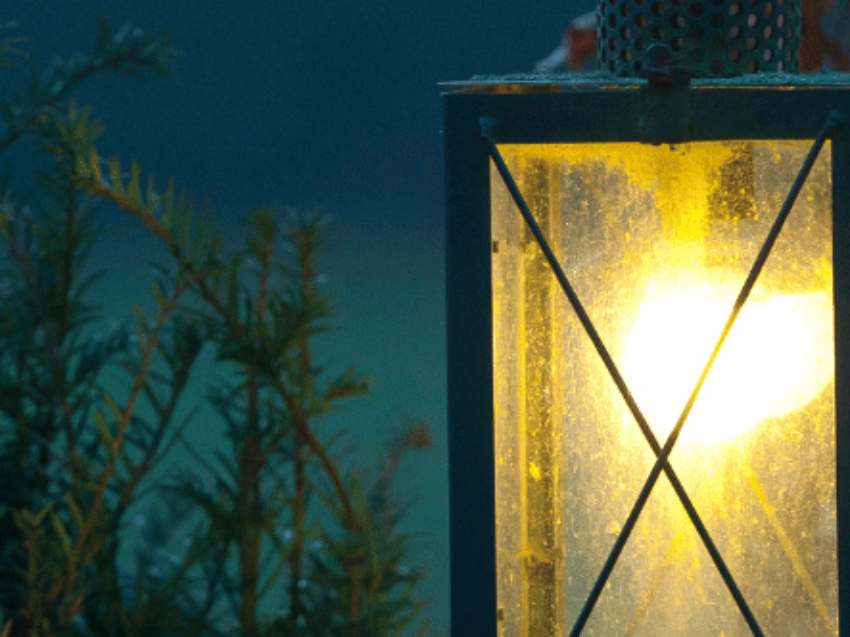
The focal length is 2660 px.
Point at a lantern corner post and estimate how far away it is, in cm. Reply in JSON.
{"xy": [472, 490], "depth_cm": 90.5}
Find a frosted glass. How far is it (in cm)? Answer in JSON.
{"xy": [722, 457], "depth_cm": 90.7}
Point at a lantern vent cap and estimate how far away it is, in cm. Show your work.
Pixel: (699, 6)
Opposite edges: (595, 8), (801, 6)
Apparent size = sqrt((801 - 595)^2 + (8 - 6)^2) = 206 px
True size ≈ 7.2 cm
Depth = focal length * true size / apparent size = 2660 * 7.2 / 206 = 93.0 cm
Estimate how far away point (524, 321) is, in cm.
92.0
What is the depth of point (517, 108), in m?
0.90
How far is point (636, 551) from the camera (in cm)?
92.0
